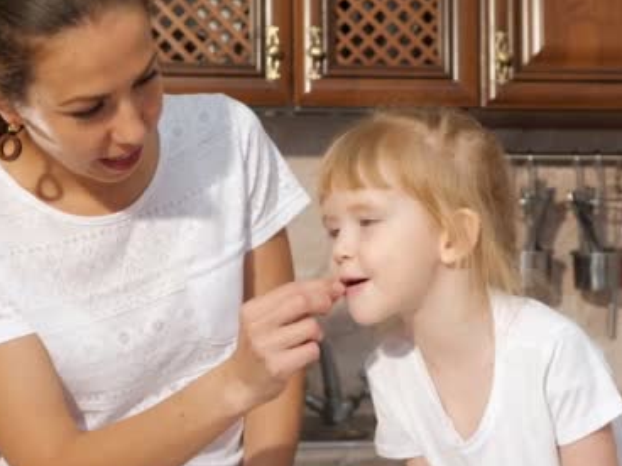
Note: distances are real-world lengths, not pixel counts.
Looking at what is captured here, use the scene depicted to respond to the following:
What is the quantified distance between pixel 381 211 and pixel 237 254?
0.16 meters

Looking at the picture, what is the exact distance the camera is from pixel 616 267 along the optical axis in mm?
2735

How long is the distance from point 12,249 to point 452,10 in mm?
1373

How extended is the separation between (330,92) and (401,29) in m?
0.20

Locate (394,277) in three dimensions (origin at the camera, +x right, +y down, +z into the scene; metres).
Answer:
(0.09, 0.05, 1.34)

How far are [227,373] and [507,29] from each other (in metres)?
1.54

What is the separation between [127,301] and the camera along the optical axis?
134 centimetres

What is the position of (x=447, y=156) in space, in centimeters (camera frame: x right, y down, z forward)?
(15, -9, 141)

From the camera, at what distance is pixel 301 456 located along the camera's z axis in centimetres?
216

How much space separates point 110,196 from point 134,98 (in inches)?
8.1

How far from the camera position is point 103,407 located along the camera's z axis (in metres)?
1.37

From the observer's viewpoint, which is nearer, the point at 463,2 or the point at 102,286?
the point at 102,286

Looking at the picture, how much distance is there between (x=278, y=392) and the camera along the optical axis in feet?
3.72

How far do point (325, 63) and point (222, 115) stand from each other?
1.07 meters

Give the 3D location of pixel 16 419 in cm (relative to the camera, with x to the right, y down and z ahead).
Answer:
(-29, 18, 126)

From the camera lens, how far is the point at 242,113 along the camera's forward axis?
143 centimetres

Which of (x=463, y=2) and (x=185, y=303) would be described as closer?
(x=185, y=303)

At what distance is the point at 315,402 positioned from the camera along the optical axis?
2653 millimetres

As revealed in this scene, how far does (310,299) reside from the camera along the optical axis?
1.09 m

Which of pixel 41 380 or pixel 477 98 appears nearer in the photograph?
pixel 41 380

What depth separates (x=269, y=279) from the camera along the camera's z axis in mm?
1409
